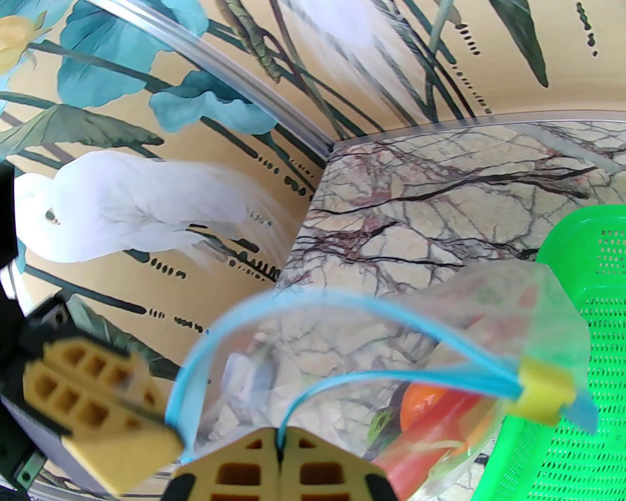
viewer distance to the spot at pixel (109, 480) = 8 cm.
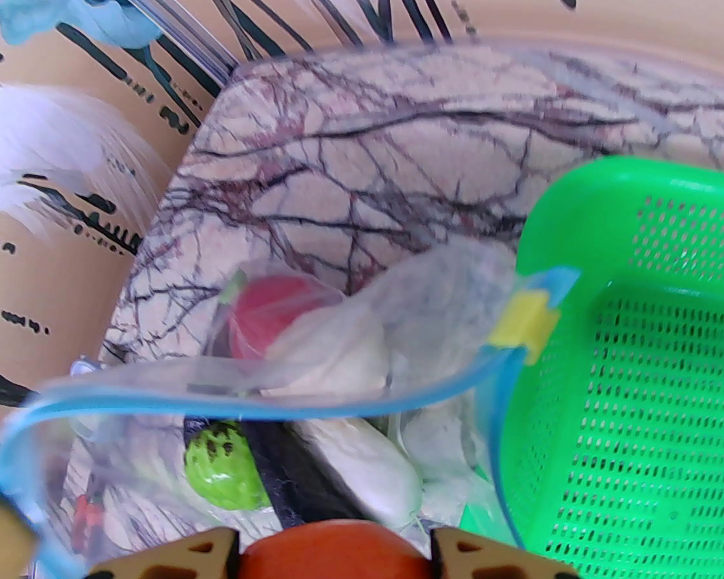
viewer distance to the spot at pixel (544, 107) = 33 cm.
